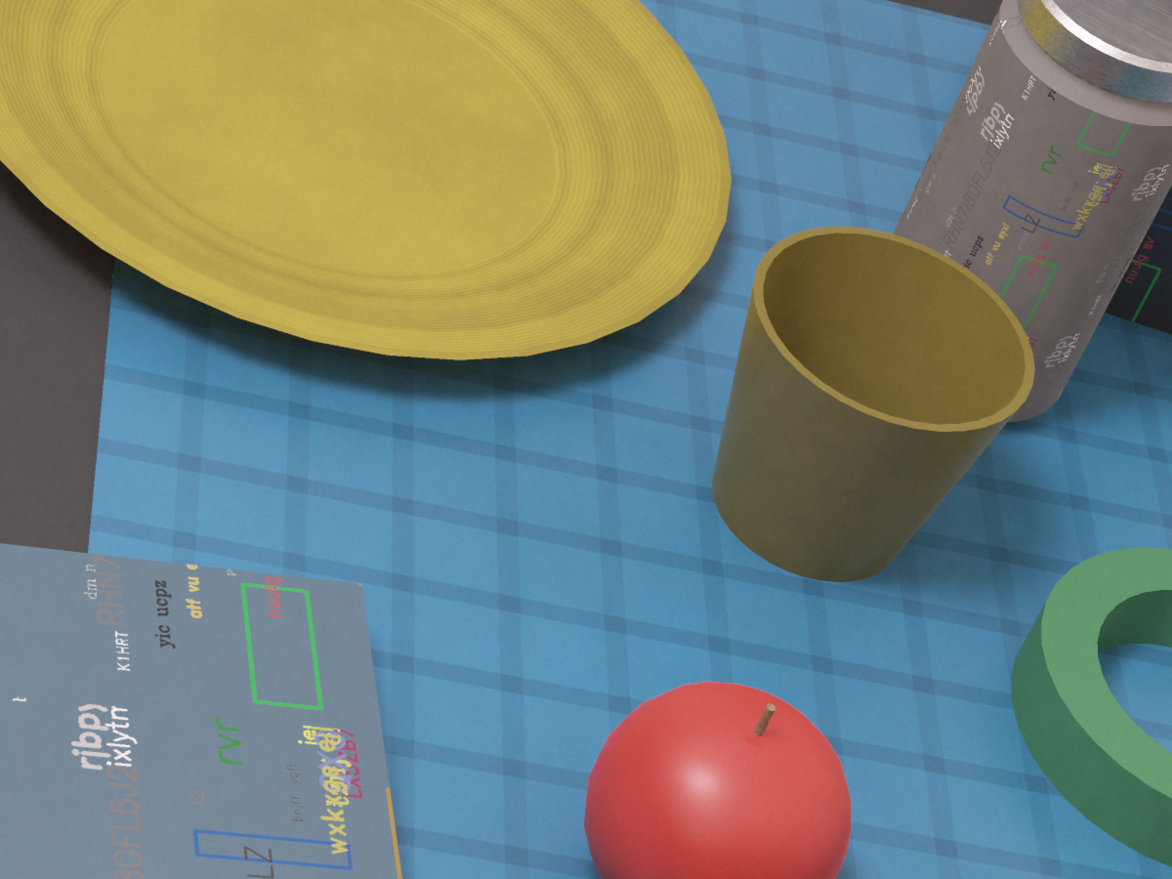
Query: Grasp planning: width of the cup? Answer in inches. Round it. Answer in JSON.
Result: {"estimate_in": 4}
